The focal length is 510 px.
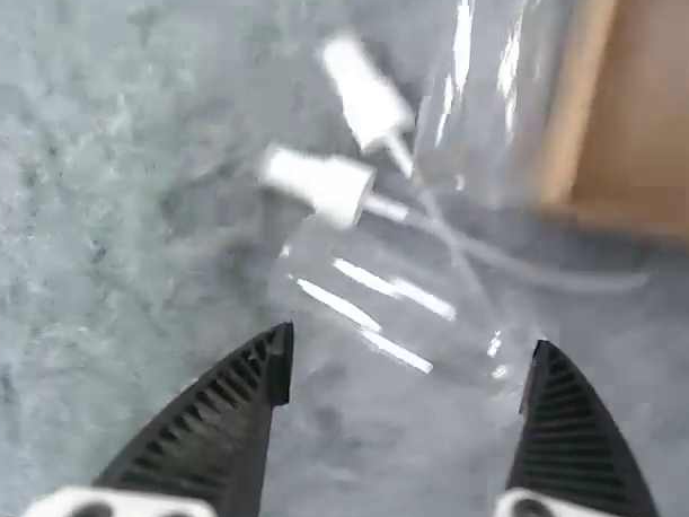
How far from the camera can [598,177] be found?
19.4cm

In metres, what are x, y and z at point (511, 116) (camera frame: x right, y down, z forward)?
(0.064, -0.054, 0.195)

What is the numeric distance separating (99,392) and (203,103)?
13.6 centimetres

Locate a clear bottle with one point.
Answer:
[387, 316]

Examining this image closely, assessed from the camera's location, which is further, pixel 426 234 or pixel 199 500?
pixel 426 234

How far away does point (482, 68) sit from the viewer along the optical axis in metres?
0.197

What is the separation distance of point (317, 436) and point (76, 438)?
0.114 m

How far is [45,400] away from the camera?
237 millimetres

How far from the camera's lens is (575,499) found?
0.079 m

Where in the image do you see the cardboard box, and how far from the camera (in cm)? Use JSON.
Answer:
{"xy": [646, 102], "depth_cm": 19.2}

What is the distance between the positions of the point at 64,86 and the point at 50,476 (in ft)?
0.591

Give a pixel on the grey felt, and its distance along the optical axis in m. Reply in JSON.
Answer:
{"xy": [72, 157], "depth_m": 0.233}

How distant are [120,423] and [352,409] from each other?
0.106 m

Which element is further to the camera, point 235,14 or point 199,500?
point 235,14

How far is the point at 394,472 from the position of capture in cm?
20.4

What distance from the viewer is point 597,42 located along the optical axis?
0.185 m

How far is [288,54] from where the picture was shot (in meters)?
0.213

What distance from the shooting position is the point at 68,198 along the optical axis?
0.233 meters

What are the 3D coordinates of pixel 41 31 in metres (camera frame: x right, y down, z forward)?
(-0.140, -0.105, 0.237)
